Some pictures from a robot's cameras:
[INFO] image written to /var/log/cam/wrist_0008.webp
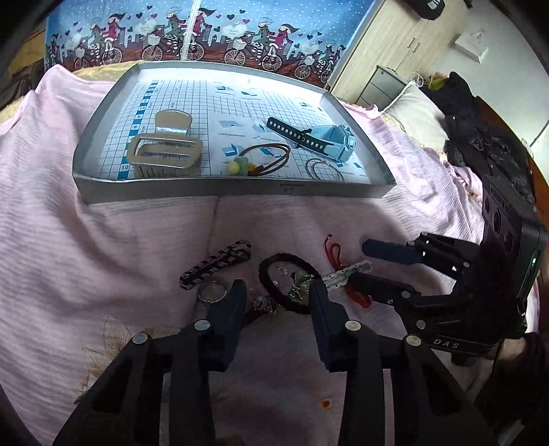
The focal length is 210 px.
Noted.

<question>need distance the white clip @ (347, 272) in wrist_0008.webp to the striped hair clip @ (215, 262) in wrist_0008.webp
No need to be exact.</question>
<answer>0.11 metres</answer>
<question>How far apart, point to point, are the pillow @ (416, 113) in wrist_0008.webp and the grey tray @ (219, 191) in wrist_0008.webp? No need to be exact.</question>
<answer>0.92 metres</answer>
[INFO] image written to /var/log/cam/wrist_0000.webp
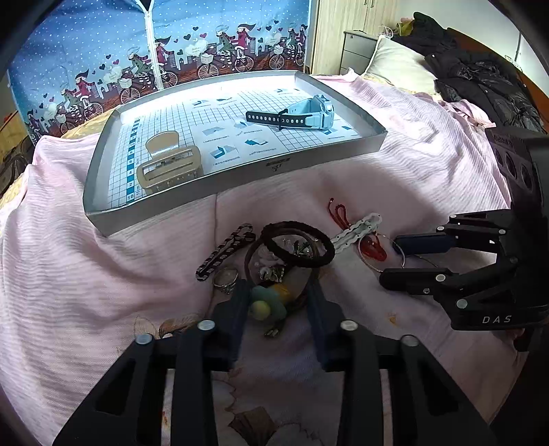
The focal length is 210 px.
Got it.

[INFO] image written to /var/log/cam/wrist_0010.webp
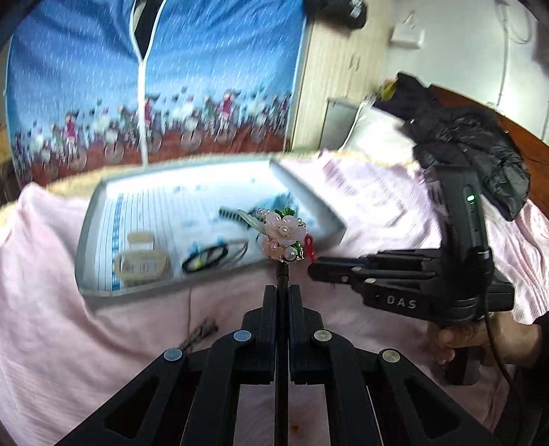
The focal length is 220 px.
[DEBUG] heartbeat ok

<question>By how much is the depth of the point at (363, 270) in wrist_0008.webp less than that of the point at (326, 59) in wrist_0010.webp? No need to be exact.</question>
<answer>0.85 metres</answer>
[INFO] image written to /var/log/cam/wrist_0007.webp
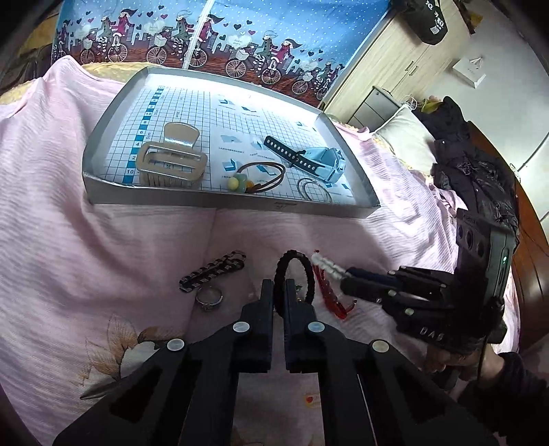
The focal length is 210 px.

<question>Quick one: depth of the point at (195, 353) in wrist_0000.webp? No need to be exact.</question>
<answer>0.06 metres</answer>
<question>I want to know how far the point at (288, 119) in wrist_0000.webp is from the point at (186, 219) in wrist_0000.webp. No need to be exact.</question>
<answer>0.17 metres</answer>
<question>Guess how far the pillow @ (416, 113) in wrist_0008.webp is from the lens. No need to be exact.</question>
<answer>0.64 metres</answer>
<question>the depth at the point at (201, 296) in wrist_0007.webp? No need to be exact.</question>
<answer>0.14 metres</answer>
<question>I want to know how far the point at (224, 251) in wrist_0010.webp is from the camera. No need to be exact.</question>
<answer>0.27 metres</answer>
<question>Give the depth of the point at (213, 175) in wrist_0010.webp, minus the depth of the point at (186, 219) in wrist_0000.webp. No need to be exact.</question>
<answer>0.25 metres</answer>
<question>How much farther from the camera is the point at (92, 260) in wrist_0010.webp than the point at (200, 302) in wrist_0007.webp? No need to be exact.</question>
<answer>0.07 metres</answer>
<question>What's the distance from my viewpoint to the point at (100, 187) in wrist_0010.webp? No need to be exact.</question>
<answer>0.29 metres</answer>
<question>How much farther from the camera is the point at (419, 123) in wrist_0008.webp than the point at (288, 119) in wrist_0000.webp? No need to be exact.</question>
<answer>0.41 metres</answer>
